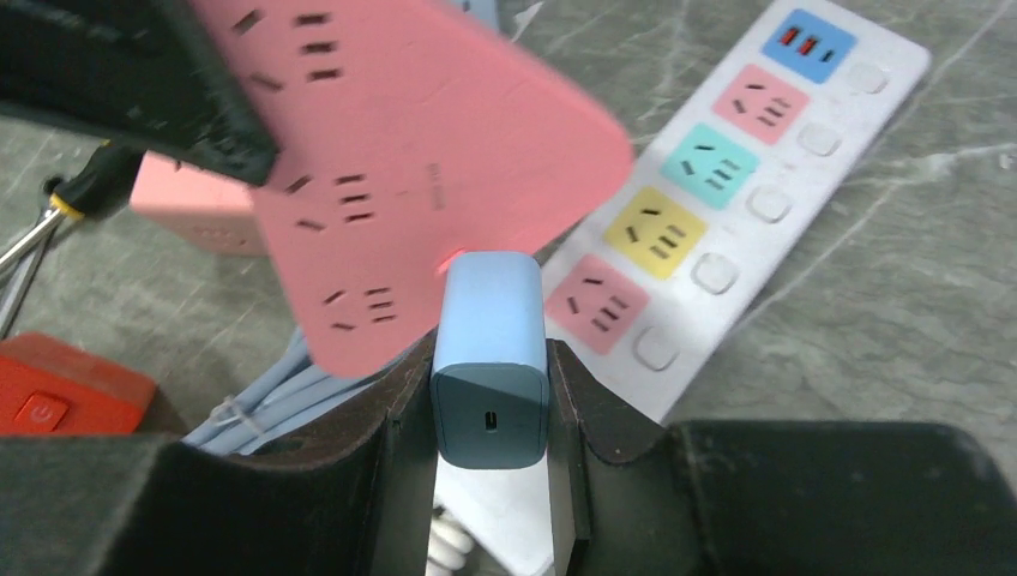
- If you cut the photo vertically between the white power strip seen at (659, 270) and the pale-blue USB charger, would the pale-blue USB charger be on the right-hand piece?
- no
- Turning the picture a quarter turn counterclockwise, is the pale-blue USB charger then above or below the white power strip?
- below
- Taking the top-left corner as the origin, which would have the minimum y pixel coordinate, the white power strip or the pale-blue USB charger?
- the white power strip
